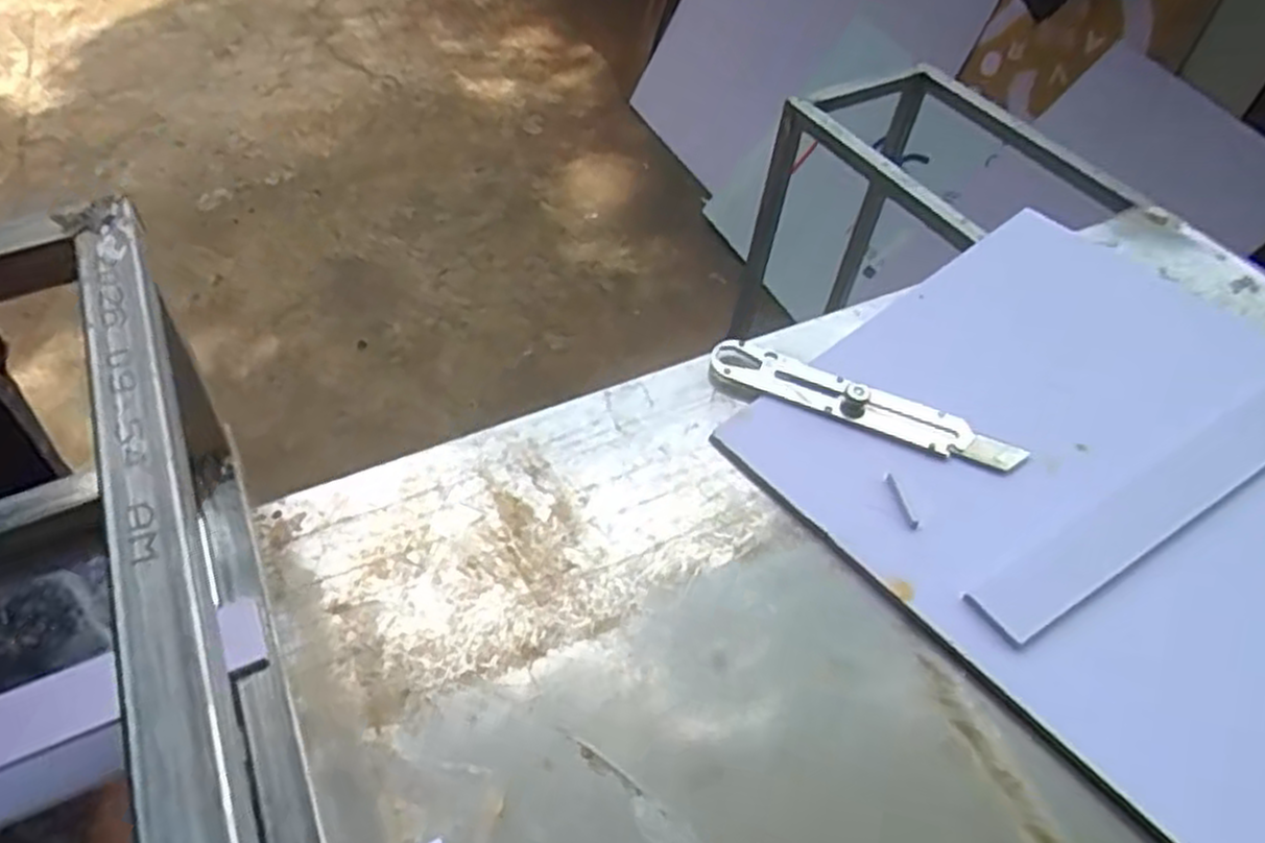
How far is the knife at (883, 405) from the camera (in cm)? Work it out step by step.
Opposite edges: (710, 353), (1024, 462)
True span across the view ≈ 17.1 cm
Span in the image = √((1024 − 710)² + (462 − 353)²) = 332 px
Focal length ≈ 840 px
Distance = focal length × true span ÷ span in the image = 840 × 17.1 ÷ 332 = 43.3 cm
